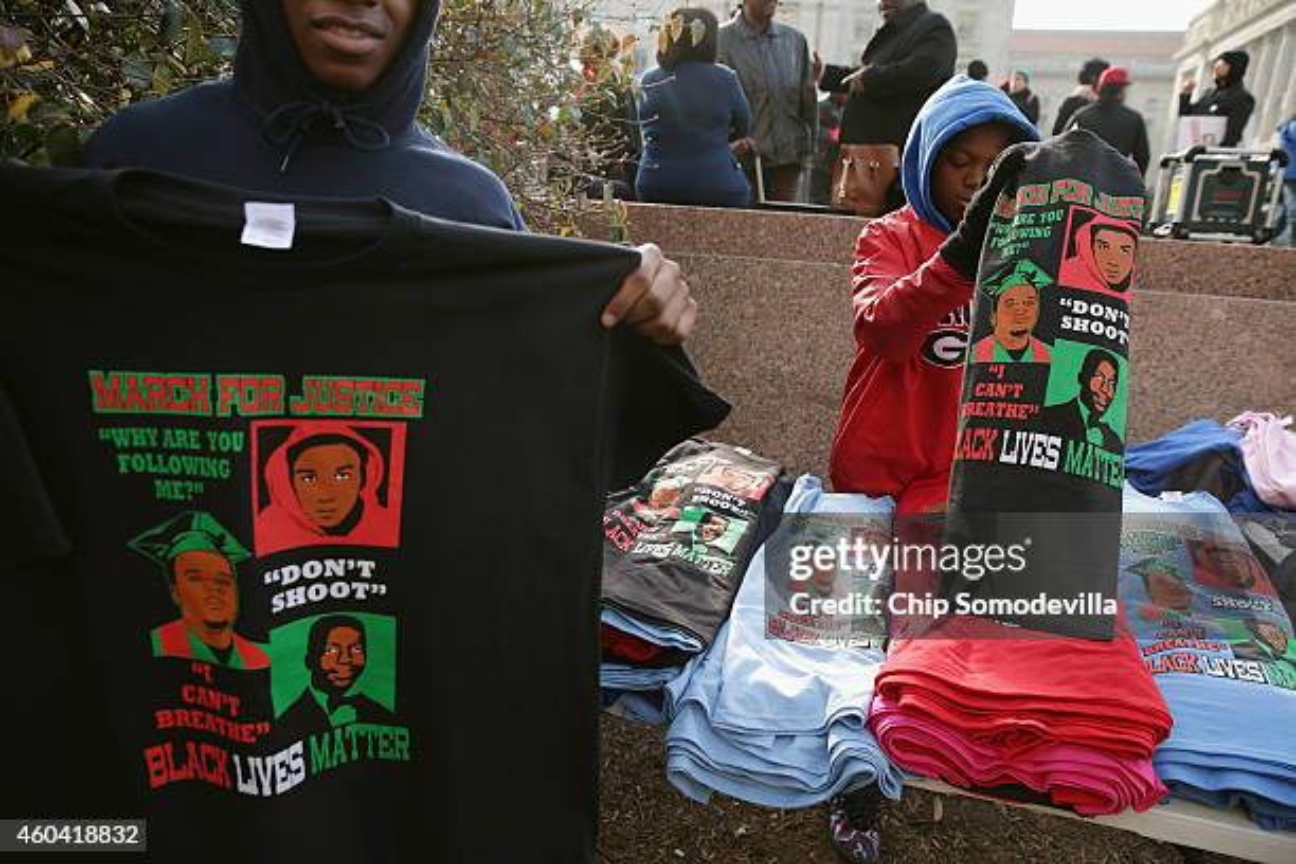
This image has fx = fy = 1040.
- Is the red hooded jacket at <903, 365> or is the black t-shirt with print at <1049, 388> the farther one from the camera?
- The red hooded jacket, it's more distant.
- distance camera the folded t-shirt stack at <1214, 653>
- It's about 125.2cm away.
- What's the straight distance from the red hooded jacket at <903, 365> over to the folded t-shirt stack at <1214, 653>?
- Around 57.4cm, point to point.
